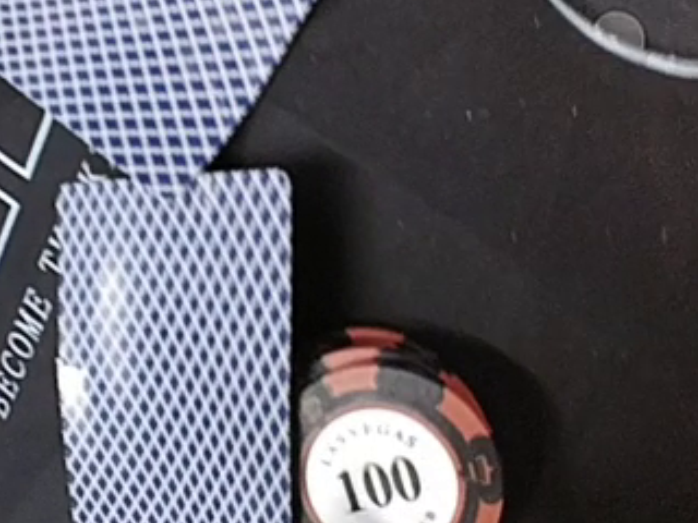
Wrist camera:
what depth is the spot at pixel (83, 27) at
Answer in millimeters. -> Around 136 mm.
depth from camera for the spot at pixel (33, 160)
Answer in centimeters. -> Around 14.8 cm.
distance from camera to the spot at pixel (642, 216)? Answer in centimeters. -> Around 11.1 cm.
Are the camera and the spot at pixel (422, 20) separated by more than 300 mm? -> No.
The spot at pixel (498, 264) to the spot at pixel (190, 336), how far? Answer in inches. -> Around 2.2 in.
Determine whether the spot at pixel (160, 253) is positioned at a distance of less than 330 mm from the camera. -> Yes.
